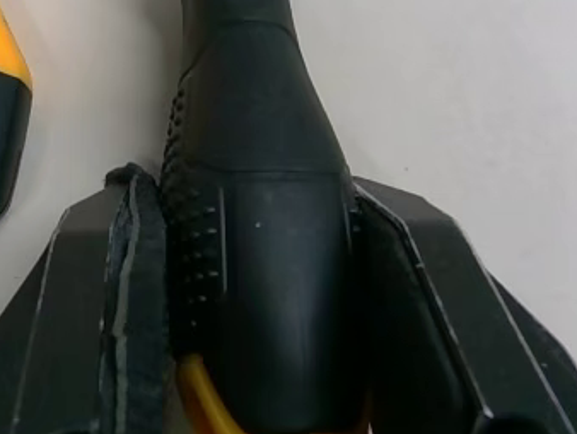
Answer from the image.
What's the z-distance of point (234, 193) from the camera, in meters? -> 0.078 m
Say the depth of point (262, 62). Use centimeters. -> 8.8 cm
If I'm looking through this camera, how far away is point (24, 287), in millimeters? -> 66 mm
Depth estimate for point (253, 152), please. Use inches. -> 3.2 in
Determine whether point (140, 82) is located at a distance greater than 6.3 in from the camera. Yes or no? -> No
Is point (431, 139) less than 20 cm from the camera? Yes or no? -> Yes
